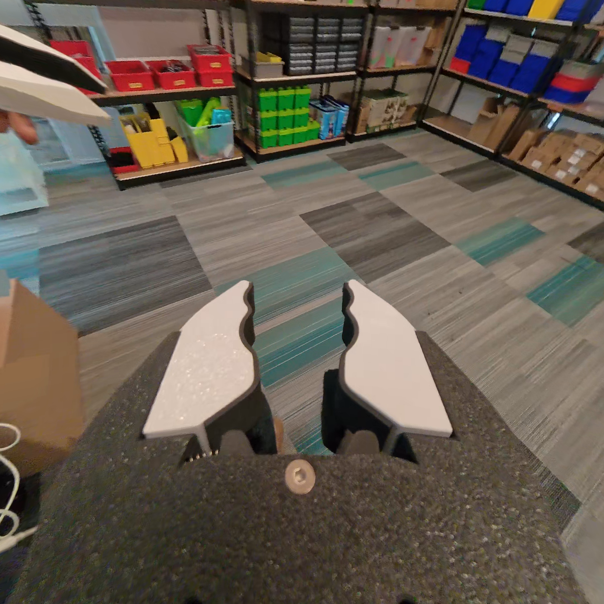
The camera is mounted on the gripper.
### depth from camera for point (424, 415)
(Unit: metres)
0.064 metres

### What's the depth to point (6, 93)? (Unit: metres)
0.139 metres

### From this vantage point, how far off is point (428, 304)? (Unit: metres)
1.649 metres

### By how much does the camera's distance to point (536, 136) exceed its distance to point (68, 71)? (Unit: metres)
2.587 metres

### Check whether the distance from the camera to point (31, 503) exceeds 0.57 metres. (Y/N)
Y

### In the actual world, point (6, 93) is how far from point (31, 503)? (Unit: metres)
1.454 metres

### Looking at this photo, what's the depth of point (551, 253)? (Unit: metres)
2.063 metres

